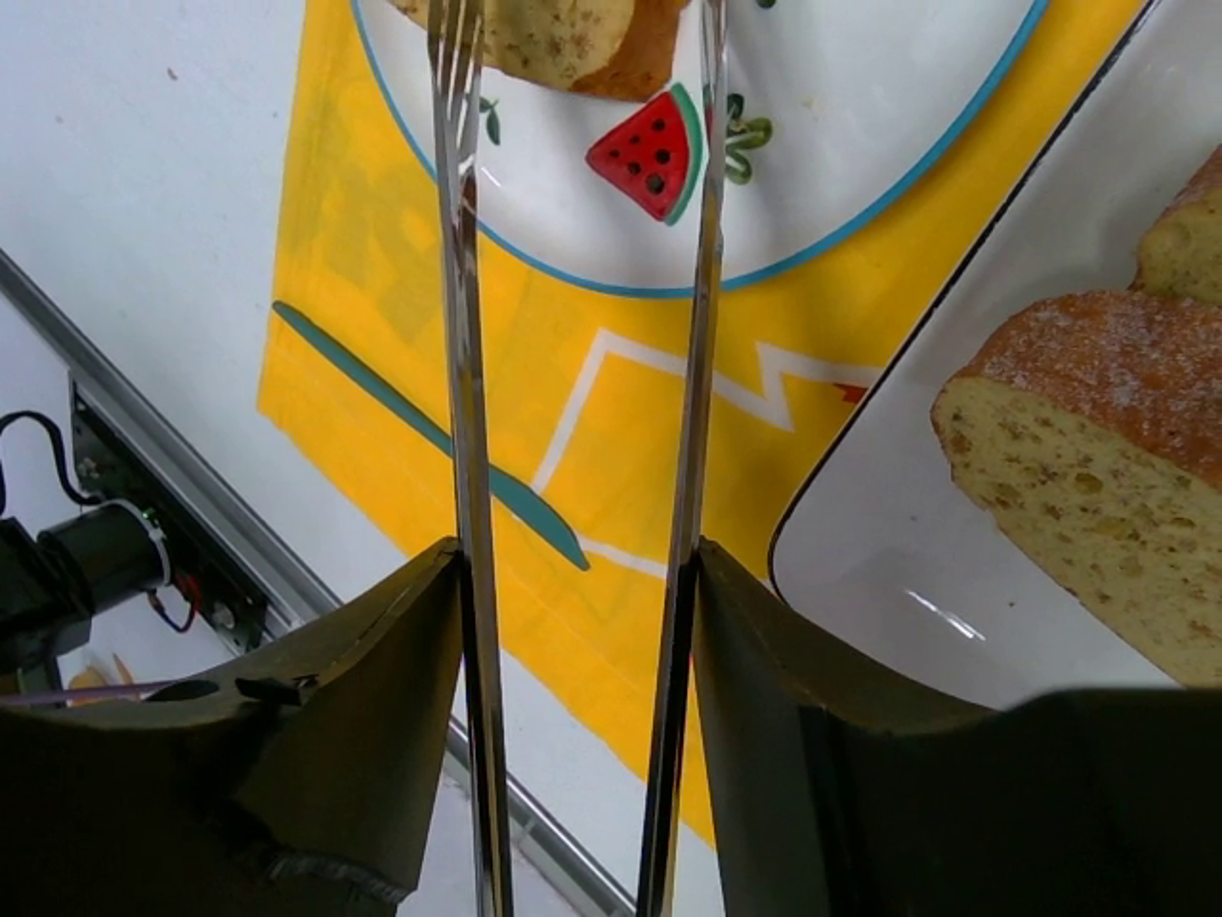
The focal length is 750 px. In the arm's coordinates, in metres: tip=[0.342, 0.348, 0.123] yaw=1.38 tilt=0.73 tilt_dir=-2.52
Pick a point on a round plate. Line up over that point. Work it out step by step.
Round plate: at (854, 90)
Going straight down, the gripper lands at: (770, 417)
Gap right in the picture ≈ 0.017 m
Gap up in the picture ≈ 0.088 m
Picture right, in the arm's axes = (cos(yaw), sin(yaw)) = (cos(1.38), sin(1.38)) = (0.190, 0.982)
Picture up, in the arm's axes = (-sin(yaw), cos(yaw)) = (-0.982, 0.190)
Move = gap right × picture right + gap up × picture up = 0.017 × (0.190, 0.982) + 0.088 × (-0.982, 0.190) = (-0.083, 0.033) m
Goal = tip + move = (0.342, 0.348) + (-0.083, 0.033) = (0.259, 0.381) m
Distance to move = √((-0.083)² + 0.033²) = 0.089 m
Already lined up (within 0.02 m)? 0.089 ≥ 0.02, so no
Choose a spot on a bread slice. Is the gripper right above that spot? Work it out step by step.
Bread slice: at (1079, 428)
Going straight down, the gripper lands at: (770, 417)
Gap right in the picture ≈ 0.079 m
Gap up in the picture ≈ 0.029 m
Picture right, in the arm's axes = (cos(yaw), sin(yaw)) = (cos(1.38), sin(1.38)) = (0.190, 0.982)
Picture up, in the arm's axes = (-sin(yaw), cos(yaw)) = (-0.982, 0.190)
Move = gap right × picture right + gap up × picture up = 0.079 × (0.190, 0.982) + 0.029 × (-0.982, 0.190) = (-0.013, 0.083) m
Goal = tip + move = (0.342, 0.348) + (-0.013, 0.083) = (0.329, 0.431) m
Distance to move = √((-0.013)² + 0.083²) = 0.084 m
Lined up (within 0.02 m)? 0.084 ≥ 0.02, so no
